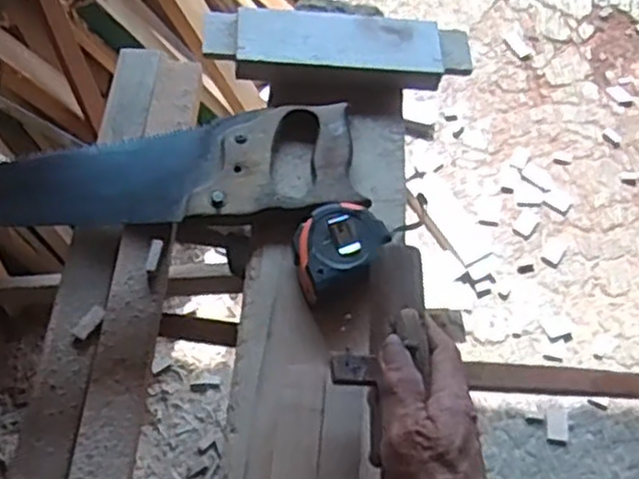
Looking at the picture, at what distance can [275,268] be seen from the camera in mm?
639

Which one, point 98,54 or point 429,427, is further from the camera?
point 98,54

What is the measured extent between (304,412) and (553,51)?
1491 mm

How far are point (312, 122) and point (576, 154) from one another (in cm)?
107.8

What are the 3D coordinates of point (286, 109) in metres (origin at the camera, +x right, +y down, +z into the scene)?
(-0.032, -0.125, 0.699)

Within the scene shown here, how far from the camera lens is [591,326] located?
1.42 metres

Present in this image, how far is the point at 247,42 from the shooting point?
0.71 m

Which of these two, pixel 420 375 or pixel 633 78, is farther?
pixel 633 78

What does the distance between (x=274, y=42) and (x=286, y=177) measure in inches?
5.52

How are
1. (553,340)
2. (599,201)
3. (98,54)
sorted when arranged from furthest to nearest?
1. (599,201)
2. (553,340)
3. (98,54)

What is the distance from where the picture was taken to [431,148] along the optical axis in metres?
1.58

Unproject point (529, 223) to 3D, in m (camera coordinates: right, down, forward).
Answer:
(0.429, -0.033, 1.508)

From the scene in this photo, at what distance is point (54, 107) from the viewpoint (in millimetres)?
1035

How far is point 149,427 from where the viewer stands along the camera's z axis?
4.046 ft

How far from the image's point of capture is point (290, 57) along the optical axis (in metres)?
0.71

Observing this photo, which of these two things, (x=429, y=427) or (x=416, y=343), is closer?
(x=429, y=427)

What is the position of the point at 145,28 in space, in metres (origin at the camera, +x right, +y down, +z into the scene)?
(-0.292, -0.354, 1.212)

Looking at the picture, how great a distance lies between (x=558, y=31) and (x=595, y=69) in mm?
131

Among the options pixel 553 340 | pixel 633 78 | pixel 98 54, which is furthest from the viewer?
pixel 633 78

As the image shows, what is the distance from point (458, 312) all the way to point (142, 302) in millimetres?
831

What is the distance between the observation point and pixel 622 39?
1.80 meters

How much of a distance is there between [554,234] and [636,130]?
36.9cm

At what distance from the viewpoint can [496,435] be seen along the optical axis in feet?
4.29
